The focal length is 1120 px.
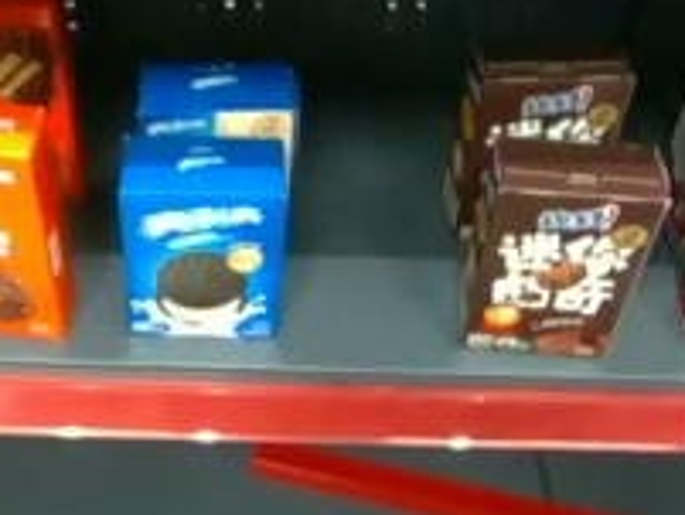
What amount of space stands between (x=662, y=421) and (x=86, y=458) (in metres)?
0.61

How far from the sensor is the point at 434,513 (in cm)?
114.4

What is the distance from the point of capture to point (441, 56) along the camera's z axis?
89.3 centimetres

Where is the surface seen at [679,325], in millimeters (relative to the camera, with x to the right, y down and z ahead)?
(211, 42, 765)

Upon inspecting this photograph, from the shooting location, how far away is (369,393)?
0.73 meters

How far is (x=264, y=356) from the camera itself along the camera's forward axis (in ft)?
2.39

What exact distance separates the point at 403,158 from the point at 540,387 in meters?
0.20

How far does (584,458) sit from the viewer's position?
114.2 centimetres

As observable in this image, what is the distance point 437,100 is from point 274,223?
26.8cm

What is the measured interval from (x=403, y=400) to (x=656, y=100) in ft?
1.04

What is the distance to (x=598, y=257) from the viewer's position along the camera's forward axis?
2.227 ft

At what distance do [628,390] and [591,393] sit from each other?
0.076 feet

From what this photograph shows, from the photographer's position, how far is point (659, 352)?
0.75 meters

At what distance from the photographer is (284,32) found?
86.8 centimetres

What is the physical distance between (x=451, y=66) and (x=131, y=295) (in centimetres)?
34.3

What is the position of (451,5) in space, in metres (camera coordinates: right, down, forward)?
(0.080, -0.191, 0.857)

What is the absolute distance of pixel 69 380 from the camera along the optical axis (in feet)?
2.34

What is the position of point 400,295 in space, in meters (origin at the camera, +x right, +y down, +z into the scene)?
(0.036, 0.024, 0.771)
